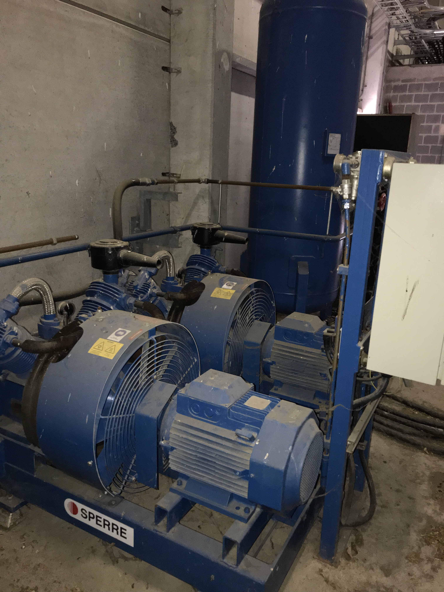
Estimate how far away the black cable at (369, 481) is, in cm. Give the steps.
Endpoints: (362, 449), (355, 526)
Actual size ≈ 34.5 cm
Size in the image = √((362 - 355)² + (526 - 449)²) = 77 px
Focal length ≈ 480 px
Distance from the camera = focal length × actual size / size in the image = 480 × 34.5 / 77 = 215.1 cm
